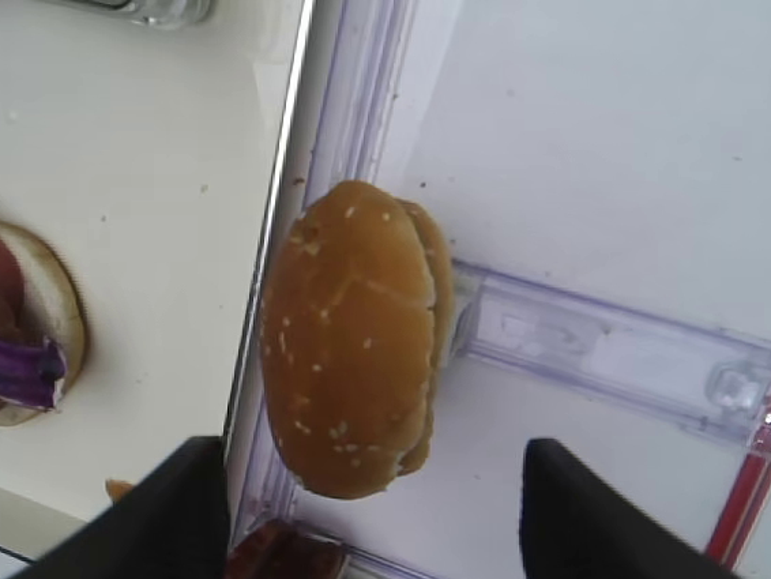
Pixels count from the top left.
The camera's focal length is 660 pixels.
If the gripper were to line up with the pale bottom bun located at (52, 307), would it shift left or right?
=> left
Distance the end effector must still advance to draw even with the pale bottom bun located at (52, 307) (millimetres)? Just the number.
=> 153
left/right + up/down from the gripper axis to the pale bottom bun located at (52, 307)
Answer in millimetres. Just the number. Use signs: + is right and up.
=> -129, -25
